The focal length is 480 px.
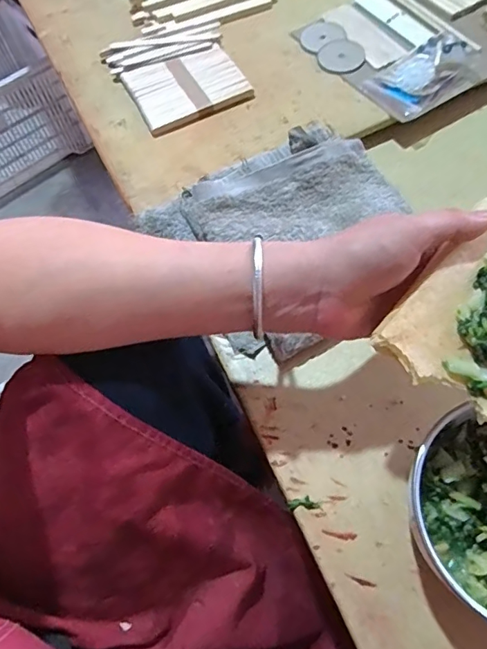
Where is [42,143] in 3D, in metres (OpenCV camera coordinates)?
(-0.627, -0.564, 1.509)

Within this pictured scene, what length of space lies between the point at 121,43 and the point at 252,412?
1.592 feet

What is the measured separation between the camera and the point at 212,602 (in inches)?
15.38

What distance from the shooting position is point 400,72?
529mm

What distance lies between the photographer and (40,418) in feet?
1.055

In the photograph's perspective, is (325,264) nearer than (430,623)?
Yes

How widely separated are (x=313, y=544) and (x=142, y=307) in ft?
0.694

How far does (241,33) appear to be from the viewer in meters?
0.603

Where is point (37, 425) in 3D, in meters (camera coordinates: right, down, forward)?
(-0.138, 0.067, 0.324)

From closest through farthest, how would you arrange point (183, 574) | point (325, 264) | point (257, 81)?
point (325, 264), point (183, 574), point (257, 81)

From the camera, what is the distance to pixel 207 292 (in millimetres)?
298

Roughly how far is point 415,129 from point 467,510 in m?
0.398

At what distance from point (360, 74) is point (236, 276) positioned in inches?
15.19

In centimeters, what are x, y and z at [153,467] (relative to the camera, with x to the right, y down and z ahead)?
(-6.3, 10.0, 33.7)

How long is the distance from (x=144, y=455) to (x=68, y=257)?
0.466 ft

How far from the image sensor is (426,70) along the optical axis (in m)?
0.512

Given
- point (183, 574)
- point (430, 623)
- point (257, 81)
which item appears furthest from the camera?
point (257, 81)

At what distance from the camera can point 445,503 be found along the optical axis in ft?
1.118

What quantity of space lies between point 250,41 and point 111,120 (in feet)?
0.665

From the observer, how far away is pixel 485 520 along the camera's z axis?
0.324 m

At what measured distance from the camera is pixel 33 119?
4.688 feet

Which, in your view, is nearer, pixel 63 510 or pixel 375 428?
pixel 63 510

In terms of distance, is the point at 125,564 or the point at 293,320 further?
the point at 125,564
